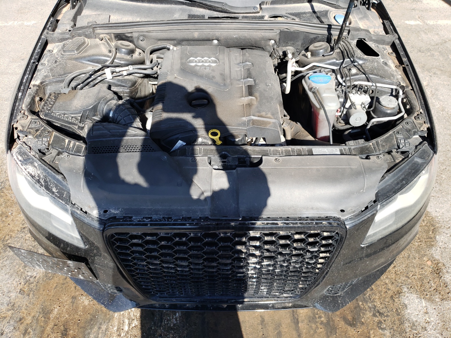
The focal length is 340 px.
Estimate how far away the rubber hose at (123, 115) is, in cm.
143.8
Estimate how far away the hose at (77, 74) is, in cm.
145.6
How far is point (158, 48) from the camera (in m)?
1.574
